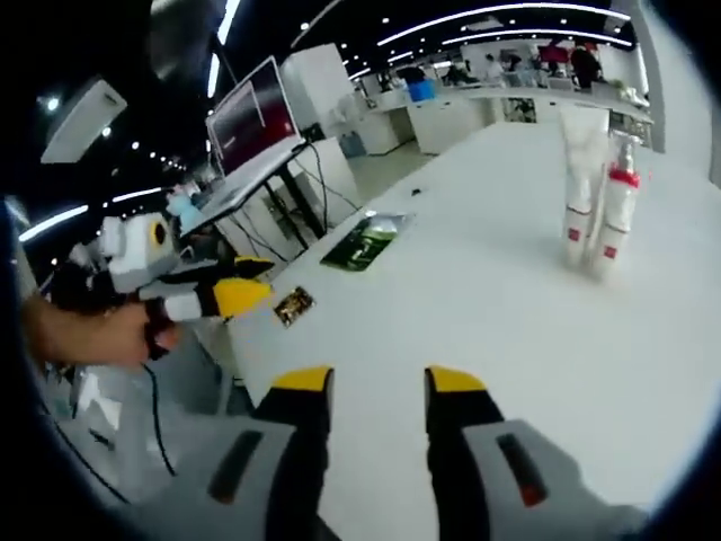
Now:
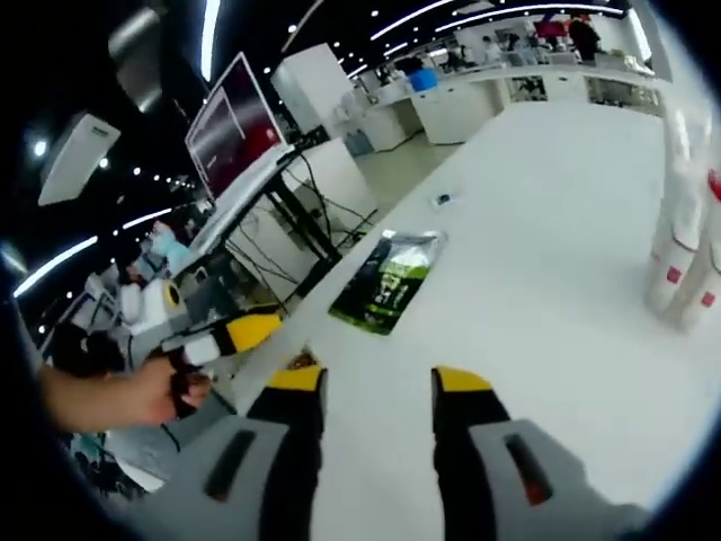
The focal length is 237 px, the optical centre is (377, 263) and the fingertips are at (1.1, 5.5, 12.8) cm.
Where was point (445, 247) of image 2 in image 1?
[414, 224]
